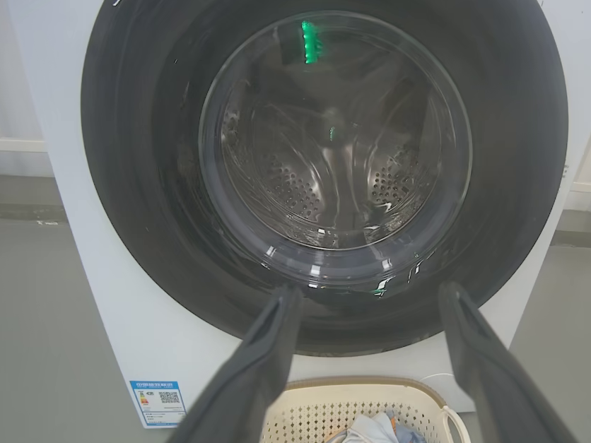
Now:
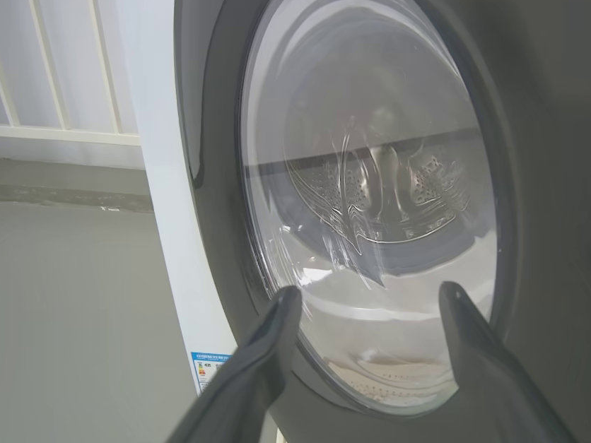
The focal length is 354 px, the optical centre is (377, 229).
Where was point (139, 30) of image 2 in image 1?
[38, 28]
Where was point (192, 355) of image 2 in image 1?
[132, 384]
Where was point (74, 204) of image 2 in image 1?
[7, 219]
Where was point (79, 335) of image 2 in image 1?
[9, 366]
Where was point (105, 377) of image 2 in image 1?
[38, 412]
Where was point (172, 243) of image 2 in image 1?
[96, 264]
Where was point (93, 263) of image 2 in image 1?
[27, 284]
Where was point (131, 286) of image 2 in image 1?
[69, 308]
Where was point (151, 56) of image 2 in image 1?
[54, 56]
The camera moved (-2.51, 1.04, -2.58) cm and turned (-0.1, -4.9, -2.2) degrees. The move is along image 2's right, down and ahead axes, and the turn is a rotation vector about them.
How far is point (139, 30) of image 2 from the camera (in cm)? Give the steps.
In image 1: (38, 28)
Lens distortion: too large to triangulate
Depth ≈ 32.7 cm
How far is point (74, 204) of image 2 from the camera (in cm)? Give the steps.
In image 1: (7, 219)
Lens distortion: too large to triangulate
Depth ≈ 114.3 cm
